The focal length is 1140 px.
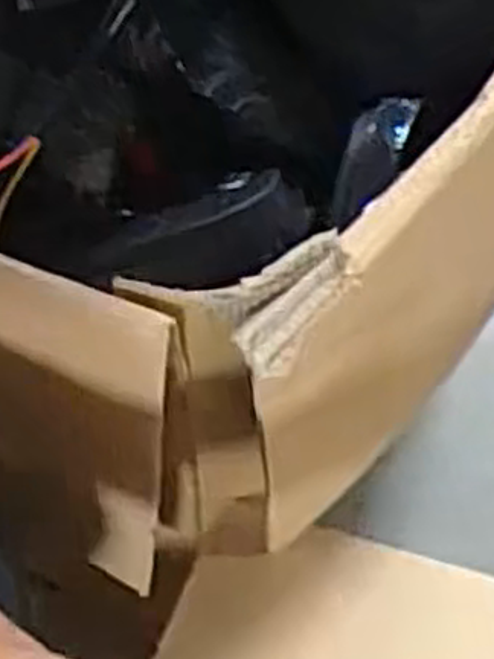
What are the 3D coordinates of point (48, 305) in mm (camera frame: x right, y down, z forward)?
(-76, -9, 433)

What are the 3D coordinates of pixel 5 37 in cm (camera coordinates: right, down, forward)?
(-12.8, -15.5, 58.5)

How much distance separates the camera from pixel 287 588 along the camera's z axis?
0.604 meters

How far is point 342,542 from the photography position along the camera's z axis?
610mm

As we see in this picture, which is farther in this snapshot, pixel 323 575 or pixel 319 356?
pixel 323 575

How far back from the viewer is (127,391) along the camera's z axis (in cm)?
44.6

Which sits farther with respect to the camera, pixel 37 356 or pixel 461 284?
pixel 461 284

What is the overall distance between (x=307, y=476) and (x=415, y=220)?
14.3 centimetres

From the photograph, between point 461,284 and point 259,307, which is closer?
point 259,307

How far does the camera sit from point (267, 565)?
606 mm

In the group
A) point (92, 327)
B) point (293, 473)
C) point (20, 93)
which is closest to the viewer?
point (92, 327)

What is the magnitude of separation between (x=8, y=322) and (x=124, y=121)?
0.193 metres

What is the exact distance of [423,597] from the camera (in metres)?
0.603

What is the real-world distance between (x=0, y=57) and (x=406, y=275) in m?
0.253

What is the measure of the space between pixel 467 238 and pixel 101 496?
0.202m

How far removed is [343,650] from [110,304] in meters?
0.266

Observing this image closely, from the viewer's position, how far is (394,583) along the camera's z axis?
0.605 metres

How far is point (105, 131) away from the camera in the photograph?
603 millimetres

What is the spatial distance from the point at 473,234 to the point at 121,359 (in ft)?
0.586

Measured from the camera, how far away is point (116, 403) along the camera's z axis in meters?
0.460

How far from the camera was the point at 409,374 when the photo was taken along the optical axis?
551 mm

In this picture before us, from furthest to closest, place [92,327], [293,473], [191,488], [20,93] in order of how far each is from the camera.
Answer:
[191,488]
[20,93]
[293,473]
[92,327]

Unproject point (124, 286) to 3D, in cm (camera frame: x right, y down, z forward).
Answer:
(-4.6, -1.6, 42.1)
